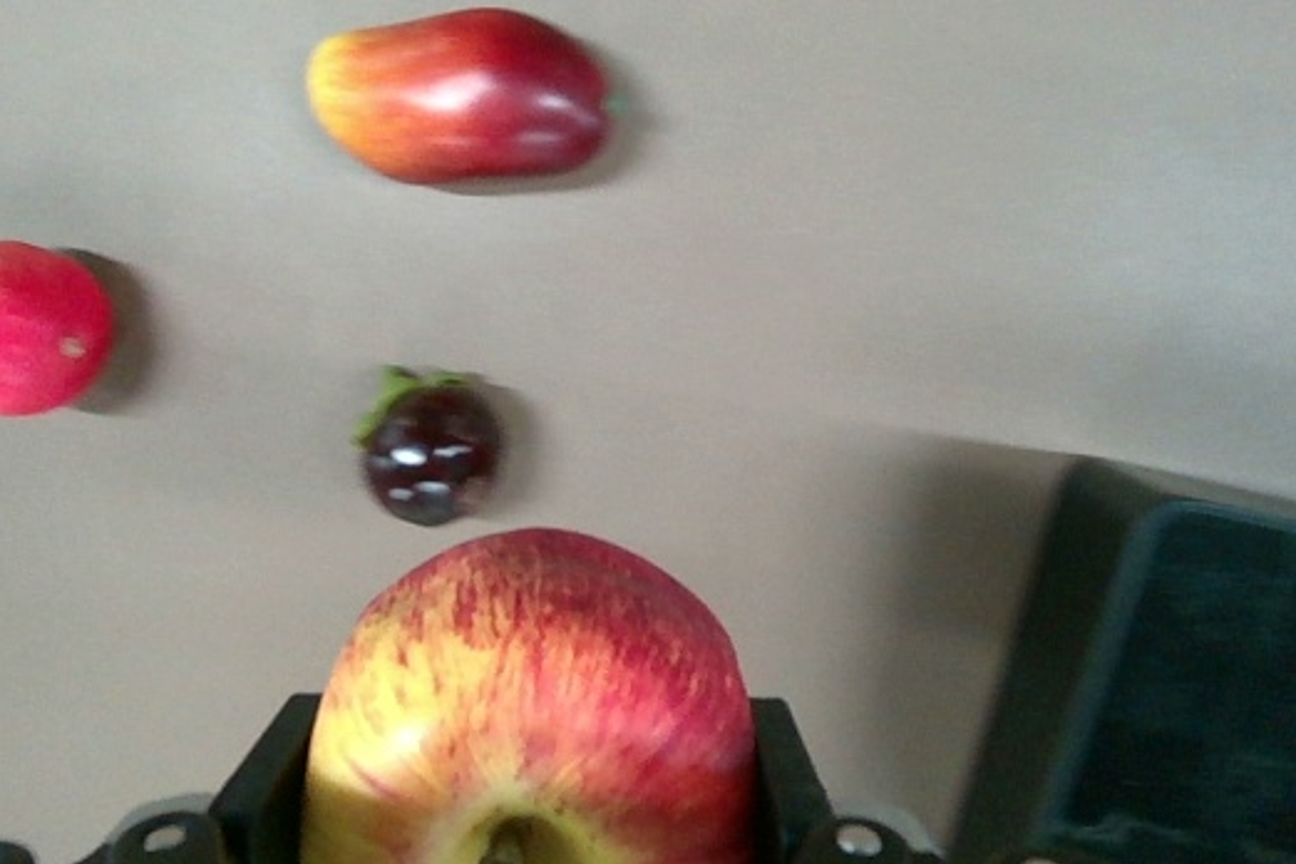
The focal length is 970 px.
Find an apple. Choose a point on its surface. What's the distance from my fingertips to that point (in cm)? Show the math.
Where the fingertips would meet: at (536, 769), depth ≈ 16.4 cm
Apple: at (530, 798), depth ≈ 12.7 cm
Ahead = object depth - fingertip depth = 12.7 - 16.4 = -3.7 cm
Right of the fingertips ≈ 0.2 cm
Down from the fingertips ≈ -1.0 cm
Straight-line distance = √(ahead² + right² + down²) = √((-3.7)² + 0.2² + (-1.0)²) = 3.8 cm
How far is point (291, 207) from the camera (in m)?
0.427
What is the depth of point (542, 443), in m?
0.427
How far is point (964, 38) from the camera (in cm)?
36.9
